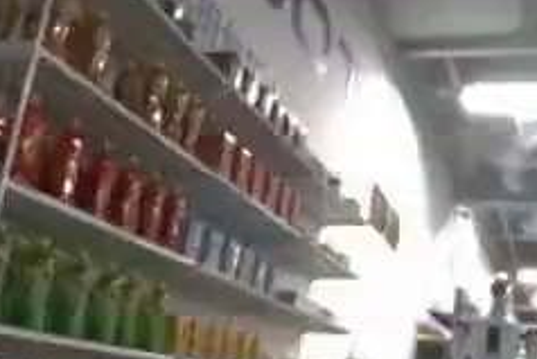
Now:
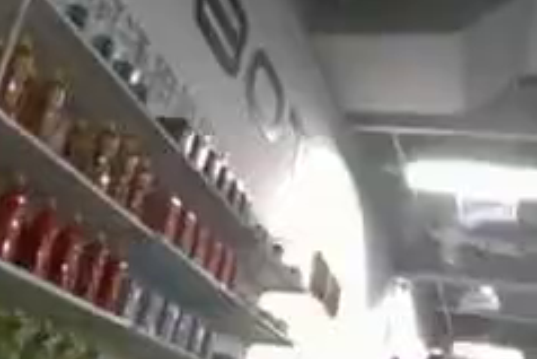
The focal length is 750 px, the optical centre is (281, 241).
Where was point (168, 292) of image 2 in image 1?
[227, 229]
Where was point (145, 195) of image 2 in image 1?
[198, 133]
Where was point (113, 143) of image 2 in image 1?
[163, 81]
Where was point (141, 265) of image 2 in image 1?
[199, 203]
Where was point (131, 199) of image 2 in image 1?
[185, 138]
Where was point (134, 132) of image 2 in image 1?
[183, 69]
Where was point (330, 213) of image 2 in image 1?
[385, 143]
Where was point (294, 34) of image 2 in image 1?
out of view
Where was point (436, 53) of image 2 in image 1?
out of view
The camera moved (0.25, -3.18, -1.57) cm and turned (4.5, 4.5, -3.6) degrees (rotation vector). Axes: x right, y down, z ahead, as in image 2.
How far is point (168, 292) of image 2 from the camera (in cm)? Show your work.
In image 1: (227, 229)
Lens distortion: small
Without the rotation = (227, 229) rotated by (-4.5, -4.5, 3.6) degrees = (166, 283)
Parallax in y = 283 − 292 = -9 px, too small to triangulate
Depth by eye ≈ 310.2 cm
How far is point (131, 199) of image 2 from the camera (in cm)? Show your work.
In image 1: (185, 138)
Lens distortion: small
Without the rotation = (185, 138) rotated by (-4.5, -4.5, 3.6) degrees = (130, 189)
Parallax in y = 189 − 199 = -10 px
Pixels from centre = 189 − 241 = -52 px
Depth = (focal length × move down − pixels from centre × move ahead) ÷ parallax = (750 × (-3.18) − (-52) × (-1.57)) ÷ (-10) = (-2385 − 81.64) ÷ (-10) = -2466.64 ÷ (-10) = 246.7 cm
